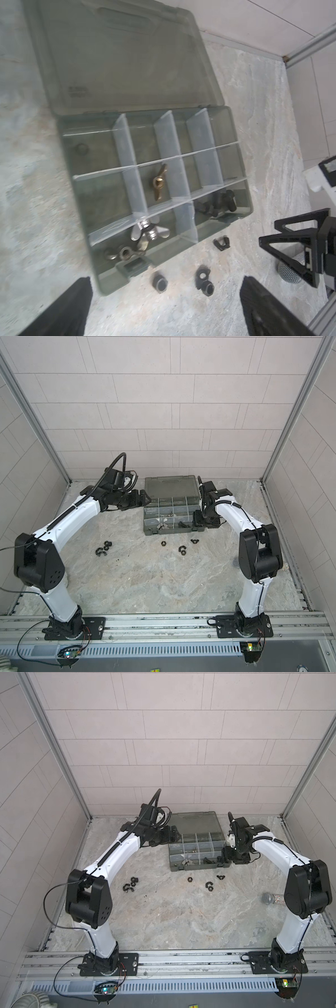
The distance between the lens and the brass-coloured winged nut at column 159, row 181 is 0.312m.
